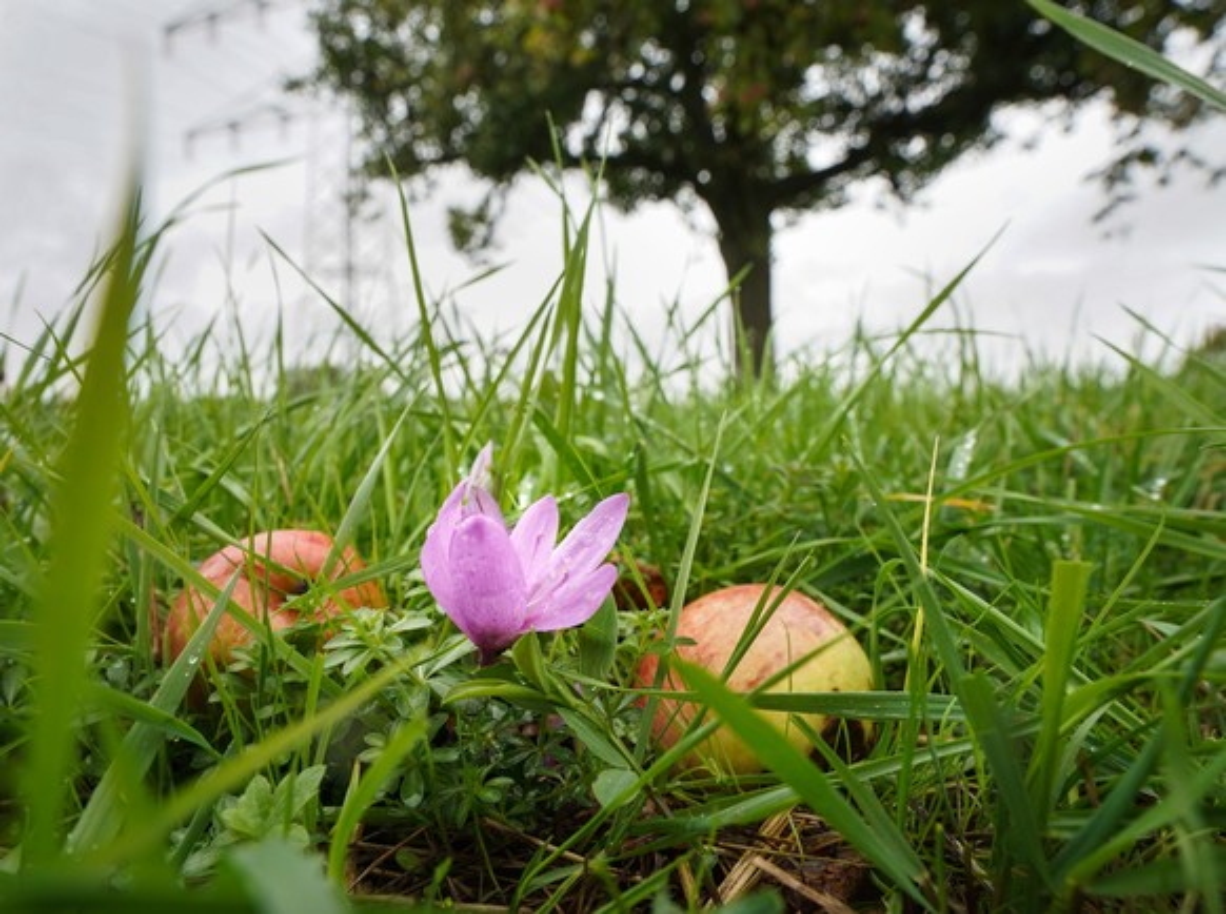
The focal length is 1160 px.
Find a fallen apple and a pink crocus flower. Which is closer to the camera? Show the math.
Fallen apple: at (759, 664), depth ≈ 41.2 cm
Pink crocus flower: at (517, 565), depth ≈ 31.0 cm
Depths: 31.0 < 41.2
Answer: pink crocus flower
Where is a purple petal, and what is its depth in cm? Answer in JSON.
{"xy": [485, 584], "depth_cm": 30.6}
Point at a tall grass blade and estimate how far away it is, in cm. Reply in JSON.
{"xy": [78, 552], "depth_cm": 17.3}
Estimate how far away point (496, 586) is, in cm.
30.6
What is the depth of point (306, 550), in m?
0.452
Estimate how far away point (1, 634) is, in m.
0.348
